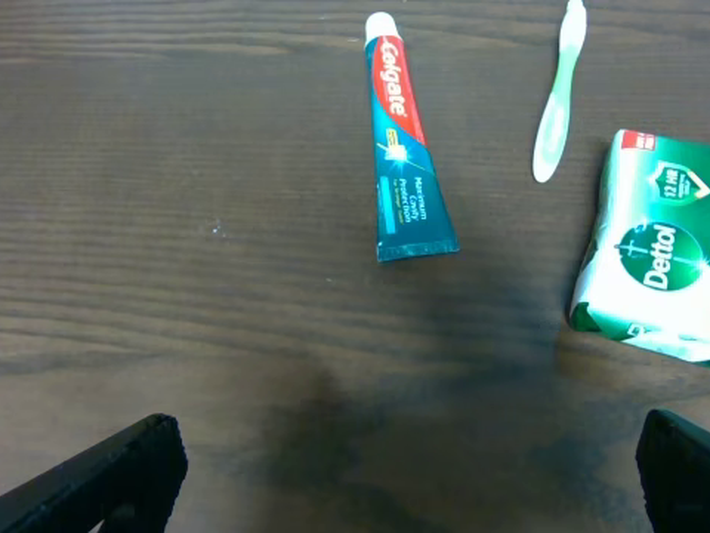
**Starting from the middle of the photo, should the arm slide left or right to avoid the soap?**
left

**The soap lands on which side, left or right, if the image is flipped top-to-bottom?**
right

